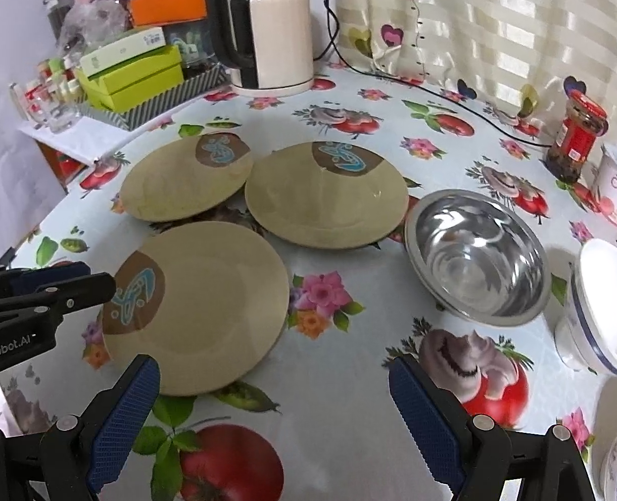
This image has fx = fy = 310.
the spot at pixel (307, 257) vs the spot at pixel (227, 318), which is further away
Reply in plain English.
Between the spot at pixel (307, 257) and the spot at pixel (227, 318), the one lying at greater depth is the spot at pixel (307, 257).

What's the depth to the spot at pixel (190, 252) (cm)? Reply in plain English.
The distance from the camera to the spot at pixel (190, 252) is 24.9 cm.

Which is closer to the camera if you compare the spot at pixel (248, 42) and the spot at pixel (366, 472)? Reply in plain English.
Weighing the spot at pixel (248, 42) against the spot at pixel (366, 472) for camera distance, the nearer is the spot at pixel (366, 472).

Using depth, how far is the spot at pixel (227, 318) from the spot at pixel (258, 111) (cm)? Reply in plain English.
The spot at pixel (258, 111) lies at a distance from the spot at pixel (227, 318) of about 32.9 cm.

How far away from the viewer does the spot at pixel (288, 181) sit (cm)? Reply in plain English.
The estimated depth of the spot at pixel (288, 181) from the camera is 30.0 cm.

